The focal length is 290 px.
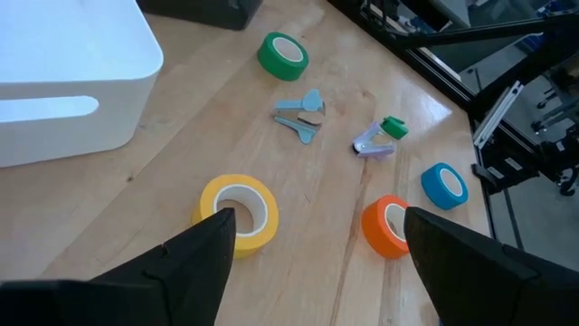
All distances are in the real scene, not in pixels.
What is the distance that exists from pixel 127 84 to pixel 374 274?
25.5cm

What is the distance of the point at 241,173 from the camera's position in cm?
26.4

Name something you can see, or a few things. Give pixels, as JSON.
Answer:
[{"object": "yellow tape", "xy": [237, 210]}]

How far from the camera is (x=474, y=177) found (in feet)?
1.620

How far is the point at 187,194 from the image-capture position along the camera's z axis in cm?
22.9

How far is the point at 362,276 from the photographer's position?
10.64 inches

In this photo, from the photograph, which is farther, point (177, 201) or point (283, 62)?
point (283, 62)

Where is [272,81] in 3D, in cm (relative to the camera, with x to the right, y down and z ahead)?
(-2.3, -10.4, 35.9)

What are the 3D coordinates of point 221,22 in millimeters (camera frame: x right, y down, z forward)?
(-87, -177, 358)

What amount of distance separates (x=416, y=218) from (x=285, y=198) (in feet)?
0.603

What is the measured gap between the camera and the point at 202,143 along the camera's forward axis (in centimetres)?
26.0

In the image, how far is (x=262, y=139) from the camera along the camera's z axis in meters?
0.300

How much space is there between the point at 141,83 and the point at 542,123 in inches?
185.06

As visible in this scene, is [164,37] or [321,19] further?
[321,19]

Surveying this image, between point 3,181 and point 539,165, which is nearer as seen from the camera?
point 3,181

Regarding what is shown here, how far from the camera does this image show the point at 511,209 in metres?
2.391

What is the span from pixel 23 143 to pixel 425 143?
0.479 meters

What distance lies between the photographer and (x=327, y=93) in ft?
1.327
